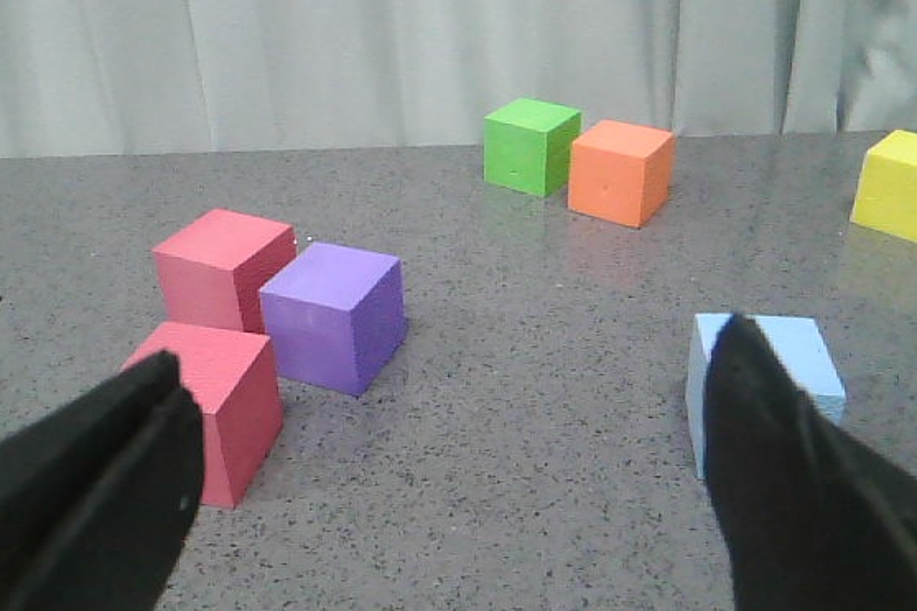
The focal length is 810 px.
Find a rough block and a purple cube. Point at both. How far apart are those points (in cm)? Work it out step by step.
Rough block: pixel (228, 373), depth ≈ 38.9 cm
Purple cube: pixel (333, 305), depth ≈ 43.8 cm
Gap in the image plane ≈ 5.0 cm
Depth gap = 43.8 - 38.9 = 4.9 cm
Straight-line distance = sqrt(gap in the image plane^2 + depth gap^2) = sqrt(5.0^2 + 4.9^2) = 7.0 cm
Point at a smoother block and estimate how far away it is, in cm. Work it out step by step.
Position in the image: (623, 162)
Opposite edges: (572, 163), (669, 182)
Apparent size = sqrt((669 - 572)^2 + (182 - 163)^2) = 99 px
True size ≈ 8.2 cm
Depth = focal length * true size / apparent size = 810 * 8.2 / 99 = 67.1 cm
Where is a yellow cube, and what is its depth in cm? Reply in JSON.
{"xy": [916, 181], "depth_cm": 58.6}
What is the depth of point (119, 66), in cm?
74.1
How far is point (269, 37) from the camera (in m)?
0.73
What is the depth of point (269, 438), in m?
0.43
